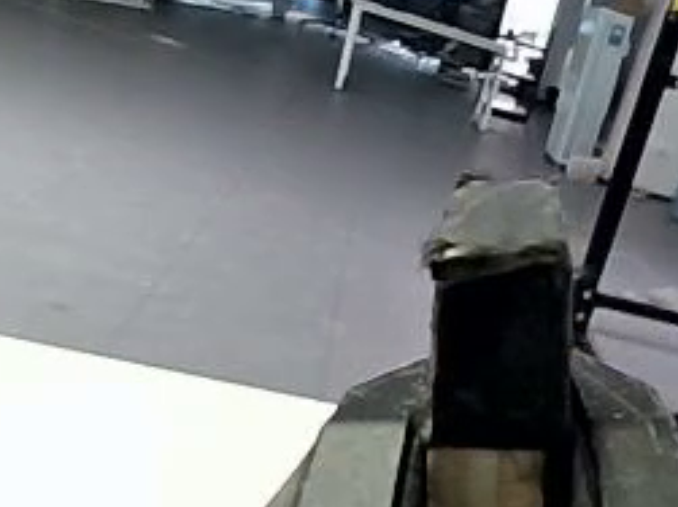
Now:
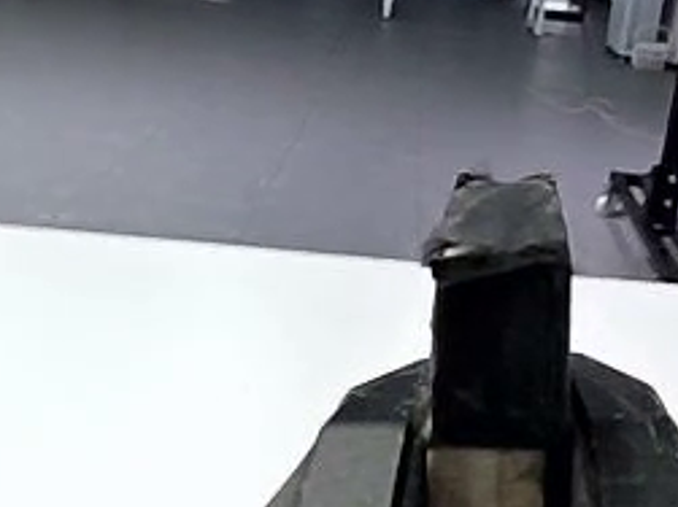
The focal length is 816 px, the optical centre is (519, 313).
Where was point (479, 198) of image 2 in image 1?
on the gripper
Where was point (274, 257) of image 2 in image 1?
[197, 392]
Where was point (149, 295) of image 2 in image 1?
[75, 423]
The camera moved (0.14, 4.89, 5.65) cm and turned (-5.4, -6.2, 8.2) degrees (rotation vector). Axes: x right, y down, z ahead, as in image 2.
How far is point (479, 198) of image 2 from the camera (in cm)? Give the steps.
Same point in image 1: it moves with the camera, so can't triangulate
Estimated depth ≈ 8.5 cm
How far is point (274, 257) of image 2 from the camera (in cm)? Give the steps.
Same point in image 1: (197, 392)
Lens distortion: small
Without the rotation = (197, 392) rotated by (5.4, 6.2, -8.2) degrees = (305, 351)
Disparity in y = 351 - 257 = 94 px
Pixels from centre = 351 - 313 = 38 px
Depth = (focal length × move down - pixels from centre × move ahead) / disparity = (816 × 4.89 - 38 × 5.65) / 94 = (3990.24 - 214.7) / 94 = 3775.54 / 94 = 40.2 cm
